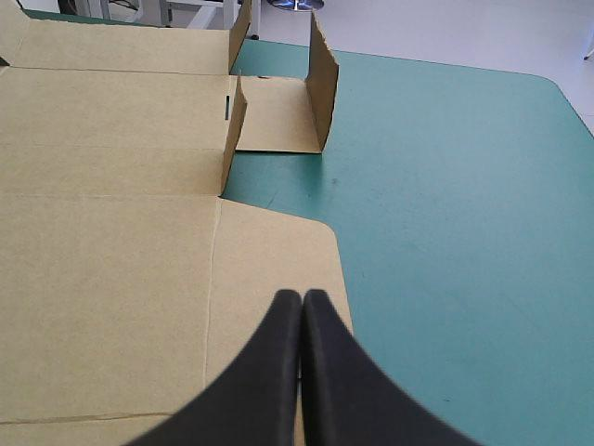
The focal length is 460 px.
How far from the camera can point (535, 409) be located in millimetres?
286

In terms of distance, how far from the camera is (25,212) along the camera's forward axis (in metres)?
0.376

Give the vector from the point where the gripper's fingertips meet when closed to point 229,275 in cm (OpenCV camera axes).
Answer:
(-5.1, 2.3, 22.1)

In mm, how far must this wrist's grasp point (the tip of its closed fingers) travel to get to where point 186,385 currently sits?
182

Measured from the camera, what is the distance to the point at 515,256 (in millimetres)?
392

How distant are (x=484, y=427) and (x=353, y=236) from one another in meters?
0.170

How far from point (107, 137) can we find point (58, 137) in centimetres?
4.7

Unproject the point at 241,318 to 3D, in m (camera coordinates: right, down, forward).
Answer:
(-0.037, 0.080, 0.314)

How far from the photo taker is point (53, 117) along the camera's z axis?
49.8 cm

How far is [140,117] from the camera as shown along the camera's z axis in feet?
1.684

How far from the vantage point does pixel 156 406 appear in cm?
26.2

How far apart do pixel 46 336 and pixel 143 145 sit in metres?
0.231

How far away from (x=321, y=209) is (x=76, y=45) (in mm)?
446

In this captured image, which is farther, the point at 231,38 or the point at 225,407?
the point at 231,38

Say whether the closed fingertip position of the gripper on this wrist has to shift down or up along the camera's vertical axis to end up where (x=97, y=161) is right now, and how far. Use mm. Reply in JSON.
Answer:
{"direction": "up", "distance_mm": 71}

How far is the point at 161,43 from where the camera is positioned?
65.5cm

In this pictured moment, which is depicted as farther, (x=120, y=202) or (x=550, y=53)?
(x=550, y=53)

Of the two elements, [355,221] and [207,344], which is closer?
[207,344]

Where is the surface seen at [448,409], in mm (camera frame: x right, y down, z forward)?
(93, 126, 280)

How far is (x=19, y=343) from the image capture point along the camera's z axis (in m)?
0.284

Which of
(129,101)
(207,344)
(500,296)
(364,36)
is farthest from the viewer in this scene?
(364,36)

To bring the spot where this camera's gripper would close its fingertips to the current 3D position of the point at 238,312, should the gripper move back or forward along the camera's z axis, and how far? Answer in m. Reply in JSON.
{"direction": "forward", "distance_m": 0.195}

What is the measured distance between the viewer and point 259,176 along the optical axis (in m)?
0.450

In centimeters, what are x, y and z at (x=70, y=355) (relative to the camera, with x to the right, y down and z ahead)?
(-13.7, 9.3, 28.1)

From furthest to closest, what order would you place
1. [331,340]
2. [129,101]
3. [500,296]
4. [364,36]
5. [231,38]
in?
1. [364,36]
2. [231,38]
3. [129,101]
4. [500,296]
5. [331,340]

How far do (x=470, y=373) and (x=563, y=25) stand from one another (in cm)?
301.0

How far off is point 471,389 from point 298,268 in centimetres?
14.3
